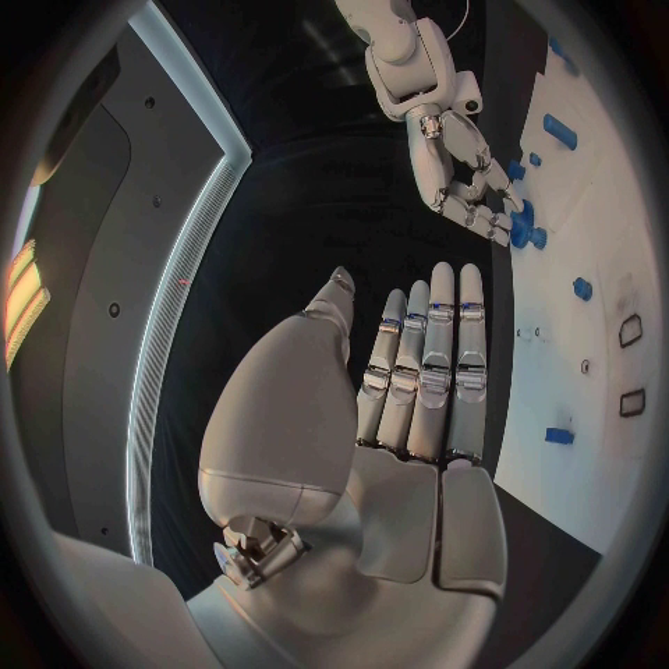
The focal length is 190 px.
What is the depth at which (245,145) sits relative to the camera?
1034 mm

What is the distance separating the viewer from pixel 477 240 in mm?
537

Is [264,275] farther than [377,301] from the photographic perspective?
Yes

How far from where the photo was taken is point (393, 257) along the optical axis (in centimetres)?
61.7

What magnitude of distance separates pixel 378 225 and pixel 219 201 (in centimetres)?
109.7

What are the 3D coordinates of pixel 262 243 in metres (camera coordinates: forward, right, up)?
(0.830, -0.361, 0.355)

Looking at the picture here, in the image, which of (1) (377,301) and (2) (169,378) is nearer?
(1) (377,301)

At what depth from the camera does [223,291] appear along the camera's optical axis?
0.85 meters

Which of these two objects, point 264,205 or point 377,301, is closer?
point 377,301

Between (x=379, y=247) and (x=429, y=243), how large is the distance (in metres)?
0.18

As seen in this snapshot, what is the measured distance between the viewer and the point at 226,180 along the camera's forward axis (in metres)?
1.02

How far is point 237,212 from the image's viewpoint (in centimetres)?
97.6

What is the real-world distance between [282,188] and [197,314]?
73.2 cm

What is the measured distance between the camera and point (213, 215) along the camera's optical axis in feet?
3.32

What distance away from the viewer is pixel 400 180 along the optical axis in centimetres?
67.6

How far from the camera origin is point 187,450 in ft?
2.44

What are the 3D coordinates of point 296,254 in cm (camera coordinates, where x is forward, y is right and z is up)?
(74.6, -17.3, 26.8)

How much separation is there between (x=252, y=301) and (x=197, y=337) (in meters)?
0.42

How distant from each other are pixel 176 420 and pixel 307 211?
1.15 m

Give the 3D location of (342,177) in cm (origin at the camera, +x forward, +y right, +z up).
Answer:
(76.9, 1.9, 58.8)

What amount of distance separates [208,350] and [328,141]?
111.5cm
